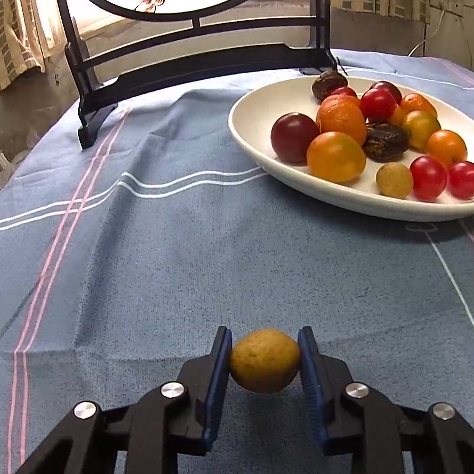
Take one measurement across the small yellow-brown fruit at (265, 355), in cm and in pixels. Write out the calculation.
Real span ~ 2.7 cm
Opposite edges: (260, 393), (270, 327)
Span in the image = sqrt((270 - 260)**2 + (393 - 327)**2) = 67 px
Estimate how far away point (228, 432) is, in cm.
11.2
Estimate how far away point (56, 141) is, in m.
0.316
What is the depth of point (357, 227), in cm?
17.9
